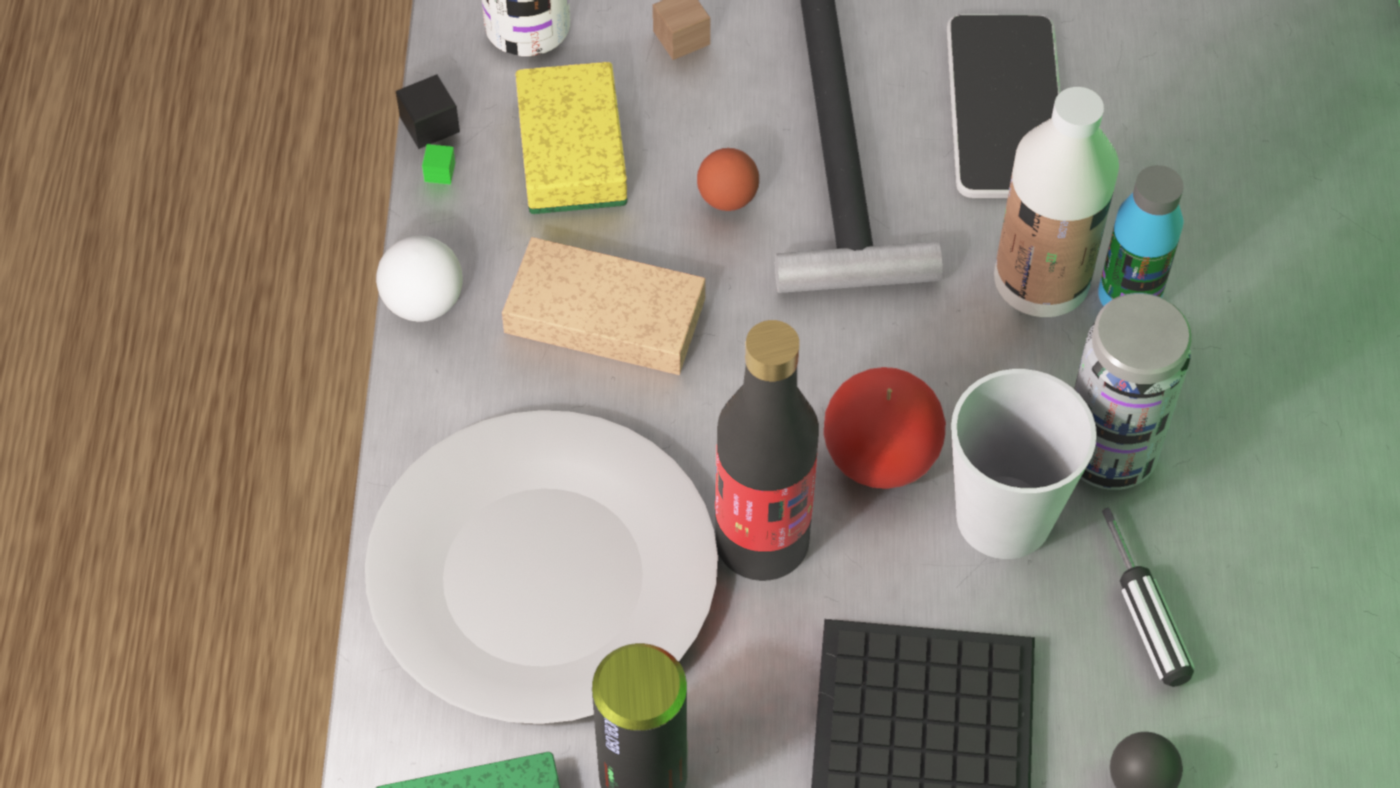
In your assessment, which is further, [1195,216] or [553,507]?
[1195,216]

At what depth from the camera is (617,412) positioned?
1.614 metres

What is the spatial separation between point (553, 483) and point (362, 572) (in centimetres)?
13.4

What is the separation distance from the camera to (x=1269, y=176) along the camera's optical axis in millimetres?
1716

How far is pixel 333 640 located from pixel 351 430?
237mm

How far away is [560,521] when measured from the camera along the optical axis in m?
1.567

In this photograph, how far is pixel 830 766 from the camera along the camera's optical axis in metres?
1.466

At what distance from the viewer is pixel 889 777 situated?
1.466 m

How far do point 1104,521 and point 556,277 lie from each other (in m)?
0.393

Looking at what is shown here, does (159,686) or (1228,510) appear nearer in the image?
(1228,510)

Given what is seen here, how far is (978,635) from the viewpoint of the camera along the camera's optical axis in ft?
4.970

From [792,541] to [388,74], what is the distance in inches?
54.21

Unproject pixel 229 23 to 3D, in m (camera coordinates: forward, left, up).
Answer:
(2.791, 0.533, 0.420)

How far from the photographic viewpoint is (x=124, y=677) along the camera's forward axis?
2367 mm

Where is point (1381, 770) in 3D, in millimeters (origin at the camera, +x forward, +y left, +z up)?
(1484, -411, -227)

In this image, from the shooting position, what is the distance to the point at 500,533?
156.2 centimetres

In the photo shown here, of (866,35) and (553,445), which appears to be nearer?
(553,445)
